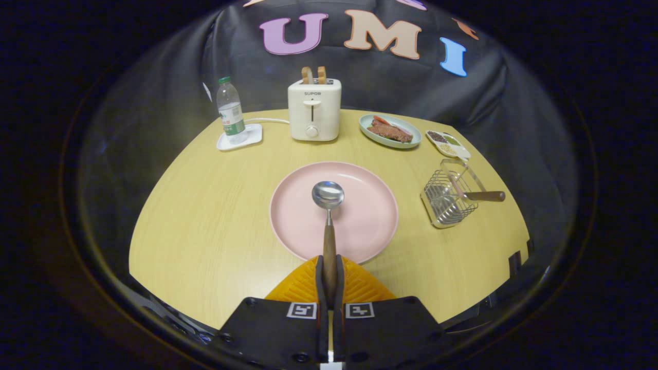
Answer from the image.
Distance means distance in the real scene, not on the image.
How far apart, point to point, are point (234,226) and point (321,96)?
The distance is about 34.1cm.
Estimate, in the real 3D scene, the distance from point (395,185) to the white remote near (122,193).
I don't see the white remote anywhere in the frame.
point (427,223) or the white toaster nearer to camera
That's point (427,223).
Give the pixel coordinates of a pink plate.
(360,226)
